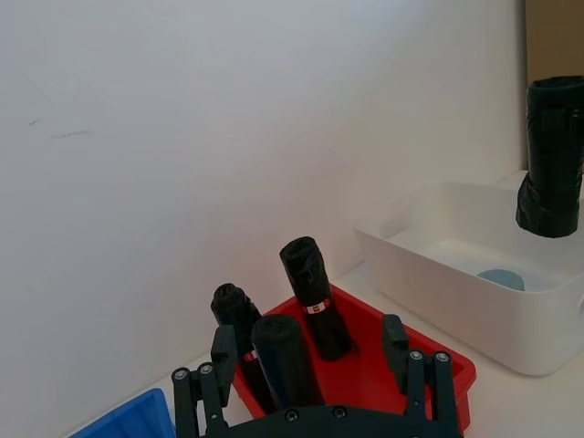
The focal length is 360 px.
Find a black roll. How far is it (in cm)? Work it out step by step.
Pixel: (287, 359)
Opposite edges: (262, 370), (309, 354)
Size in pixels = sqrt((309 - 262)^2 + (370 - 354)^2) = 50 px
Real size: about 4.0 cm
Distance from the camera = focal length * real size / size in pixels = 360 * 4.0 / 50 = 28.8 cm
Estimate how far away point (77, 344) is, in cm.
44.9
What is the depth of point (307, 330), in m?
0.44
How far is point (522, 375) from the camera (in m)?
0.36
